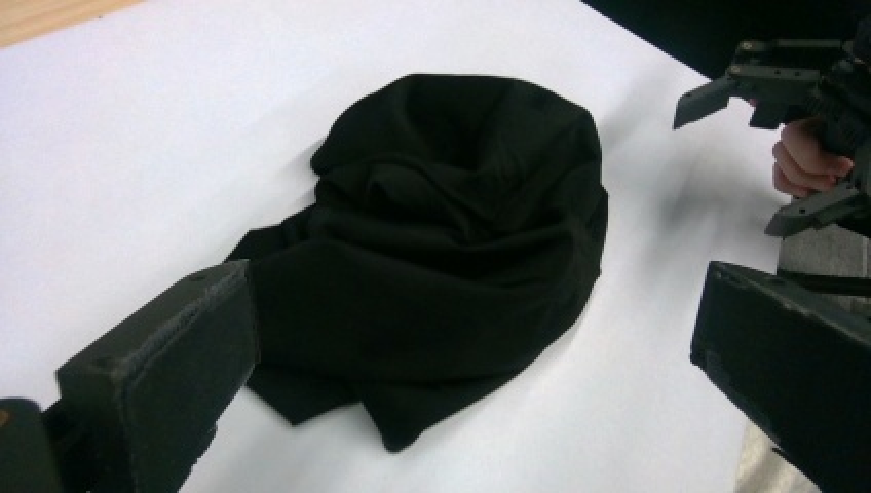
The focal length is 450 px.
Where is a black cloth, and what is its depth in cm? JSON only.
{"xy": [424, 278], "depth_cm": 20.2}
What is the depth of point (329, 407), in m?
0.22
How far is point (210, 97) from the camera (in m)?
0.30
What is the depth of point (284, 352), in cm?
21.2
